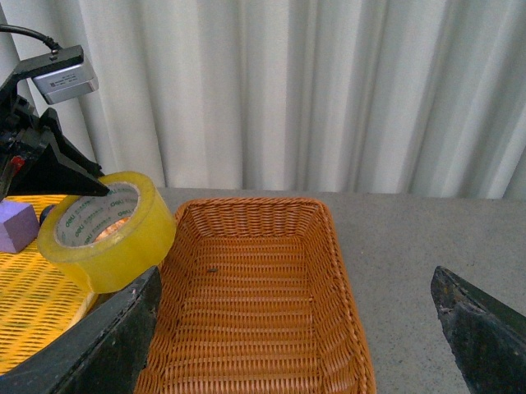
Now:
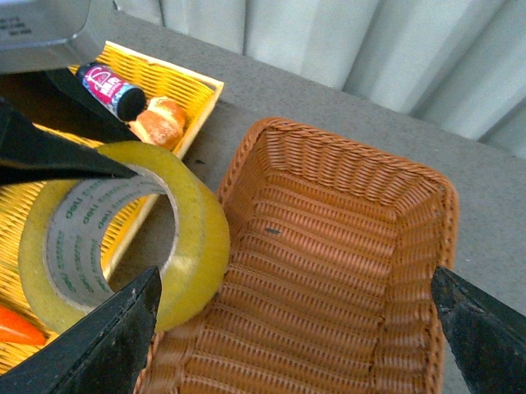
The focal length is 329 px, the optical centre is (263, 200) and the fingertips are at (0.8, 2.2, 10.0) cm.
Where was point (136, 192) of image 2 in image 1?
[108, 218]
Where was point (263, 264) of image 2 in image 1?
[210, 291]
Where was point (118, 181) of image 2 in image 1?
[98, 203]
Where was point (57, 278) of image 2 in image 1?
[64, 245]
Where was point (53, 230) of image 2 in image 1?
[59, 229]
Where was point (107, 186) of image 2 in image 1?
[90, 209]
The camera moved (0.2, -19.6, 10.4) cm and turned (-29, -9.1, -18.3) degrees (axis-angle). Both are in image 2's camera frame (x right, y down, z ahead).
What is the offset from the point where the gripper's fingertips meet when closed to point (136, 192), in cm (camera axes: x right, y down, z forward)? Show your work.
Match in image 1: (108, 218)
Lens distortion: small
Without the rotation = (108, 218) rotated by (29, 9.1, 18.3) degrees = (181, -1)
Parallax in y = -1 - 192 = -193 px
Pixels from centre = -1 - 200 = -201 px
Depth = (focal length · move down - pixels from centre · move ahead) / parallax = (329 · (-19.6) - (-201) · 10.4) / (-193) = (-6448.4 - (-2090.4)) / (-193) = -4358 / (-193) = 22.6 cm
Right of the camera = (x - centre x) · depth / focal length = (136 - 263) · 22.6 / 329 = -8.7 cm
Down from the camera = (y - centre y) · depth / focal length = (192 - 200) · 22.6 / 329 = -0.5 cm
From the fingertips = (right, down, depth) - fingertips = (-8.7, -0.5, 22.6) - (0.8, 2.2, 10.0) = (-9.5, -2.7, 12.6) cm
Between the fingers? no
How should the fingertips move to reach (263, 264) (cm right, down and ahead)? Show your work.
Match in image 1: (210, 291)
Lens distortion: small
Without the rotation = (210, 291) rotated by (29, 9.1, 18.3) degrees = (264, 110)
Parallax in y = 110 - 264 = -154 px
Pixels from centre = 110 - 200 = -90 px
Depth = (focal length · move down - pixels from centre · move ahead) / parallax = (329 · (-19.6) - (-90) · 10.4) / (-154) = (-6448.4 - (-936)) / (-154) = -5512.4 / (-154) = 35.8 cm
Right of the camera = (x - centre x) · depth / focal length = (263 - 263) · 35.8 / 329 = 0.0 cm
Down from the camera = (y - centre y) · depth / focal length = (264 - 200) · 35.8 / 329 = 7.0 cm
From the fingertips = (right, down, depth) - fingertips = (0.0, 7.0, 35.8) - (0.8, 2.2, 10.0) = (-0.8, 4.8, 25.8) cm
Between the fingers? no
